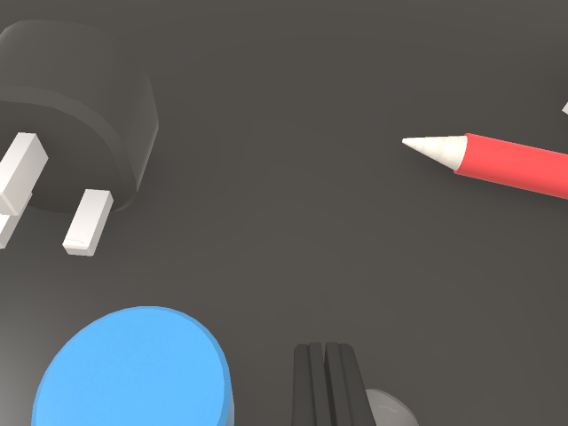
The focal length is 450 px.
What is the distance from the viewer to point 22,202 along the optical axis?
0.10m

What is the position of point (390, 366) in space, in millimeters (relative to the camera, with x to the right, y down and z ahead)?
(25, 37, 110)

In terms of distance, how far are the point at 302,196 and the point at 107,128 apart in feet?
0.20

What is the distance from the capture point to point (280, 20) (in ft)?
0.65

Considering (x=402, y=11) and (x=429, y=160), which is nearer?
(x=429, y=160)

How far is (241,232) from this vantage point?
13.0 cm

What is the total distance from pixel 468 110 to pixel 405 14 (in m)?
0.07

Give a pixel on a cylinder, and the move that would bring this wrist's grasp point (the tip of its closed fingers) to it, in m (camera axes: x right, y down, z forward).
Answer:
[138, 374], offset (-0.035, 0.002, -0.005)

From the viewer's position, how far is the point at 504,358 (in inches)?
4.42

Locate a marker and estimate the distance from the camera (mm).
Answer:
(542, 171), 136 mm

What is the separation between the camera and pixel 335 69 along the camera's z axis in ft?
0.59

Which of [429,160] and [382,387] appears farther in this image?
[429,160]

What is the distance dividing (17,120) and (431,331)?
0.11m

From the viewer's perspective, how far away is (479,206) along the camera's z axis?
14.1 centimetres

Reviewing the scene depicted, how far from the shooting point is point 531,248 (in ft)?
0.43

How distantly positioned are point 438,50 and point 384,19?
0.03 metres

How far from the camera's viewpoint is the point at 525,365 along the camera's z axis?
0.11 metres

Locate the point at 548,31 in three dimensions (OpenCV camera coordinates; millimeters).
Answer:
(117, -81, 204)

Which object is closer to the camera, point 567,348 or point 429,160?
point 567,348

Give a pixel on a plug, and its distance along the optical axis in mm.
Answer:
(56, 125), 101 mm
